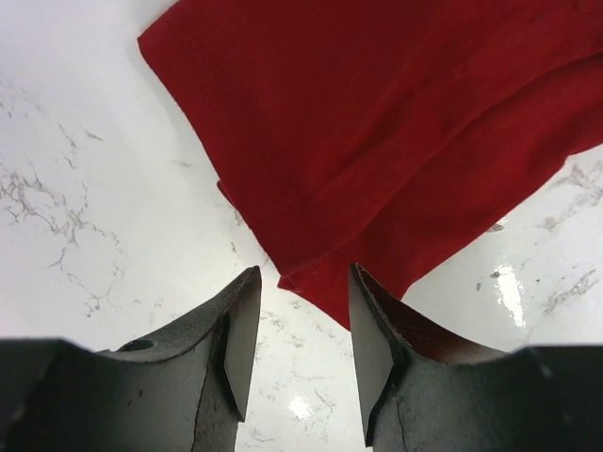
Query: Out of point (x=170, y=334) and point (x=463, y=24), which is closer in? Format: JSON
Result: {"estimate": "point (x=170, y=334)"}
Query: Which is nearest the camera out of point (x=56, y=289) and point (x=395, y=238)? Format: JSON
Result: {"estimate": "point (x=395, y=238)"}
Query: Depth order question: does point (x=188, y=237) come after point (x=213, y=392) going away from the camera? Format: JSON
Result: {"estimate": true}
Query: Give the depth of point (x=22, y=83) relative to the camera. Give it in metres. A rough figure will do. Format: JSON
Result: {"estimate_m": 0.18}
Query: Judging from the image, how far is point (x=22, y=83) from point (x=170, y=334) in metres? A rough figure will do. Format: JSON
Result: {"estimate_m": 0.17}
